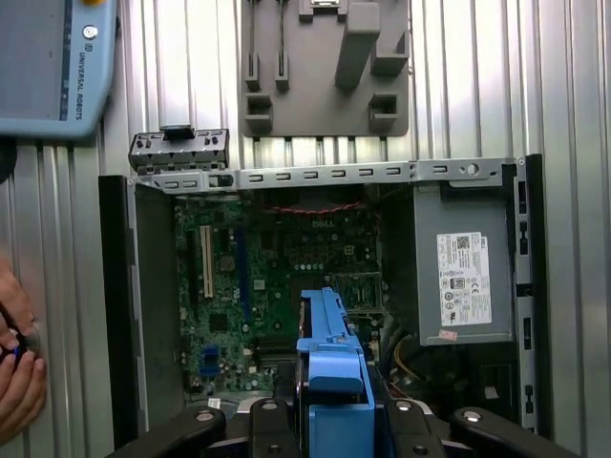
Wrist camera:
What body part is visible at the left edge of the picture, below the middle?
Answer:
hand
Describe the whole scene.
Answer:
An open desktop computer case lies on a ribbed metal surface, showing a green circuit board and a grey power supply. A blue part and dark gripper pieces reach in from the bottom of the picture. A Universal Robots pendant is at the top left, a grey fixture is at the top, and a person's hand is at the left edge.
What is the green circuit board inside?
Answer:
an open computer case
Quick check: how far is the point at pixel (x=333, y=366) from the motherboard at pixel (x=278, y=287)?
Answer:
Approx. 34.3 cm.
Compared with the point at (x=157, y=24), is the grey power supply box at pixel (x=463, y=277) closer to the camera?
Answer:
Yes.
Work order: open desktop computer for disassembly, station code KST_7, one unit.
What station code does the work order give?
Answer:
KST_7
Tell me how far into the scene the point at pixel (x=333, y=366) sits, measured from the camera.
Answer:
Approx. 12.0 cm.
